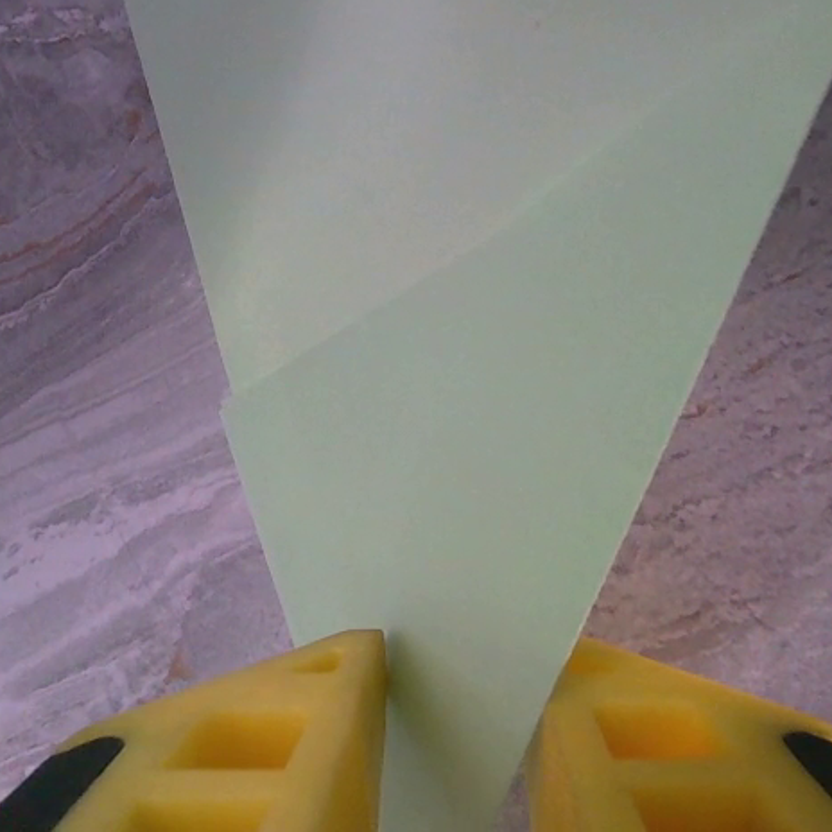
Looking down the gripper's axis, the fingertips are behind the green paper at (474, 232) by 1.4 in.
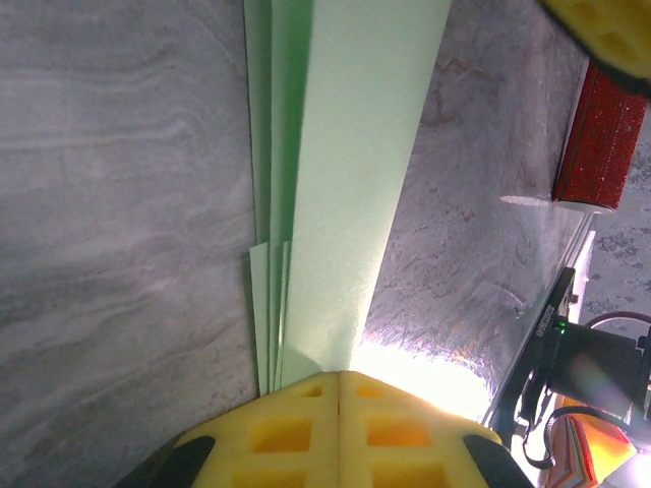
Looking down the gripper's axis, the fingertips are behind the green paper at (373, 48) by 0.9 in.
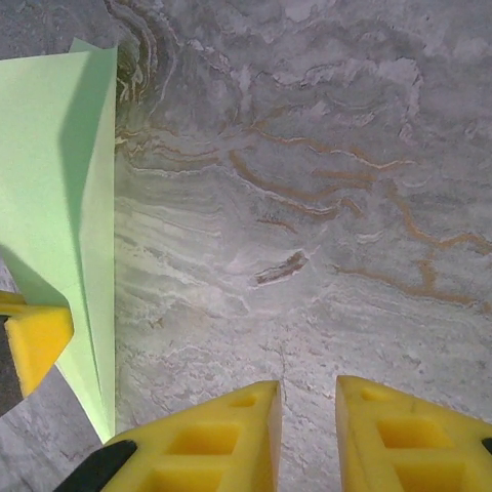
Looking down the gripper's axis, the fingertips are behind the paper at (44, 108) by 5.5 in.
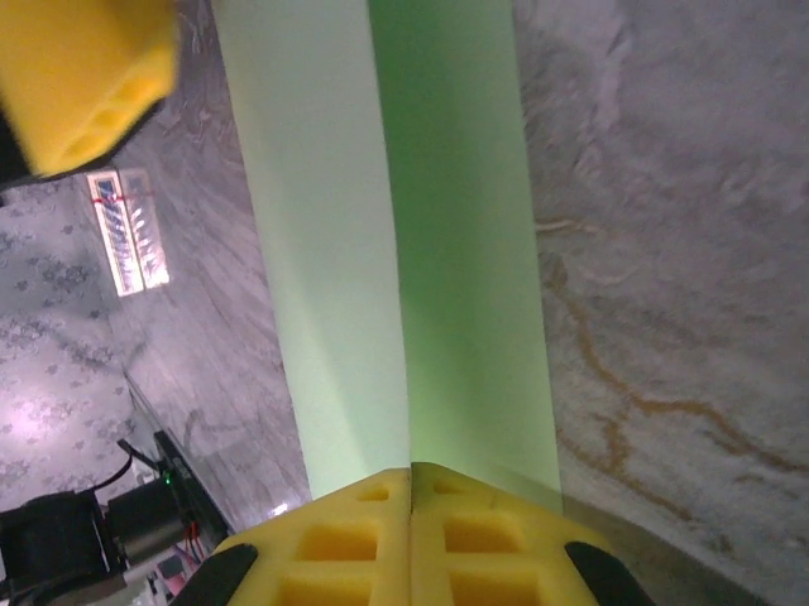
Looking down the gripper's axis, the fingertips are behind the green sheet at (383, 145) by 1.0 in.
